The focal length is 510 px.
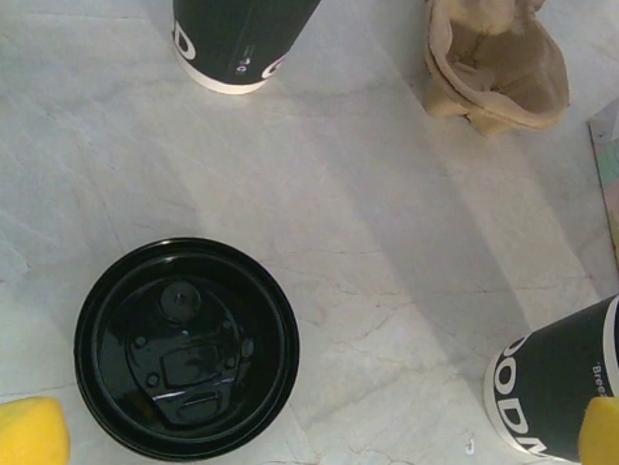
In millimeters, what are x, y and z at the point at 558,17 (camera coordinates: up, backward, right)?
(200, -468, 231)

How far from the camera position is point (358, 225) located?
299 millimetres

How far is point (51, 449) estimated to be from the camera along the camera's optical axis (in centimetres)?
9.0

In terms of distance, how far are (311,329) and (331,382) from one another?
28 mm

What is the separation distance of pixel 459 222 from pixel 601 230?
13.0 cm

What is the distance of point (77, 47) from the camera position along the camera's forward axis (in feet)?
0.916

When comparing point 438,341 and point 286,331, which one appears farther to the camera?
point 438,341

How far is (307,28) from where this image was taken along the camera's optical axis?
13.63 inches

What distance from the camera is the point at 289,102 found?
31.6cm

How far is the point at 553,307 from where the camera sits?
329mm

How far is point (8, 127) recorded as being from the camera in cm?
24.9

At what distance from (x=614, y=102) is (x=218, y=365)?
1.189 ft

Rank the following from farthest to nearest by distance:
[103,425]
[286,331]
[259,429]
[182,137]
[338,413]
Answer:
[182,137], [338,413], [286,331], [259,429], [103,425]

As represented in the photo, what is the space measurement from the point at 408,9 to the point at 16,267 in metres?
0.323

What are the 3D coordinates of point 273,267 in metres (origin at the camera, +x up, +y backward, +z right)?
(-0.018, -0.270, -0.019)

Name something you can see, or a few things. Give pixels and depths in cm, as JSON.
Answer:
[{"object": "loose black lid", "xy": [187, 346], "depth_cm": 22.2}, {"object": "brown pulp cup carrier", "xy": [491, 35], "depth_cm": 36.3}]

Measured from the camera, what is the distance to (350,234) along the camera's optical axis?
0.295m

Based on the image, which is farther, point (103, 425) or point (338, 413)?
point (338, 413)
